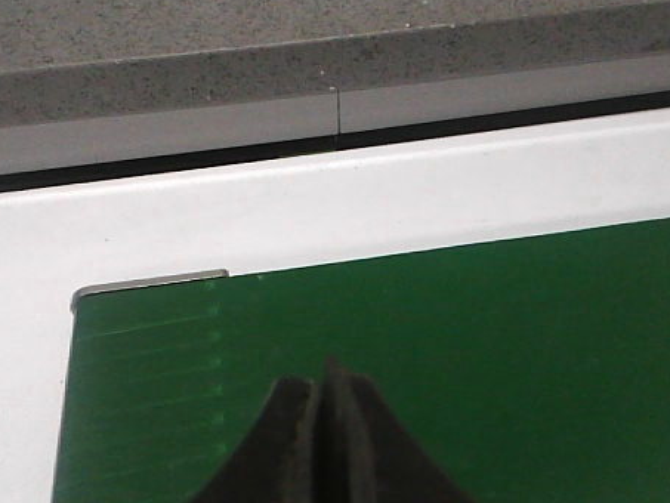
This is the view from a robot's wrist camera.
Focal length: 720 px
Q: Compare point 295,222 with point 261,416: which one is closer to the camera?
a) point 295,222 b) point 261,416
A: b) point 261,416
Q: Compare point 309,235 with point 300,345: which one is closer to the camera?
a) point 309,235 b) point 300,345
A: b) point 300,345
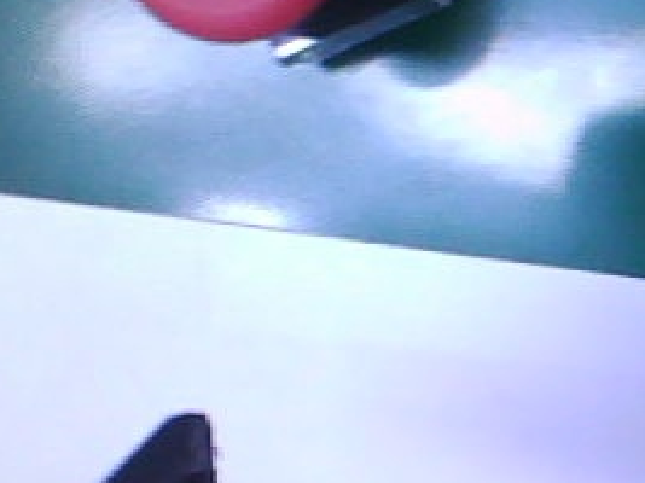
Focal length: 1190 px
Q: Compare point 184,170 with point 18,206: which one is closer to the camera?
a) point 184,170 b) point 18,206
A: a) point 184,170
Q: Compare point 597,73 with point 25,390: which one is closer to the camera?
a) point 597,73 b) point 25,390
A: a) point 597,73
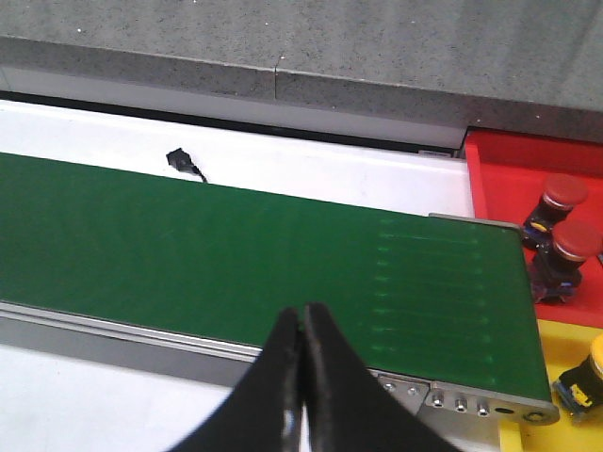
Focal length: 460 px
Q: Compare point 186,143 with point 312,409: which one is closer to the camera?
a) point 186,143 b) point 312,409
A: b) point 312,409
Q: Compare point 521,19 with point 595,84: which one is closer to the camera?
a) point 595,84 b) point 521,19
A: a) point 595,84
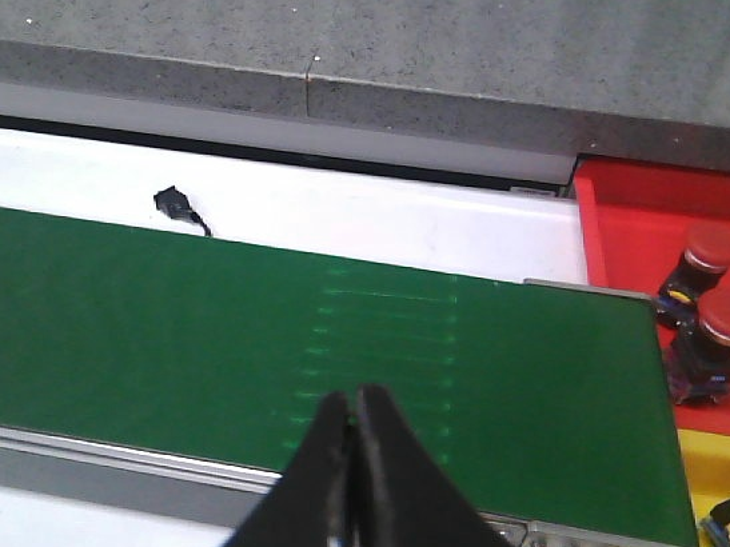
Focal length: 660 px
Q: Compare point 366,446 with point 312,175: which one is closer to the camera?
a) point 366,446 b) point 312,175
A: a) point 366,446
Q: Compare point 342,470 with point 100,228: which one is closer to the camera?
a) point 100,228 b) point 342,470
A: b) point 342,470
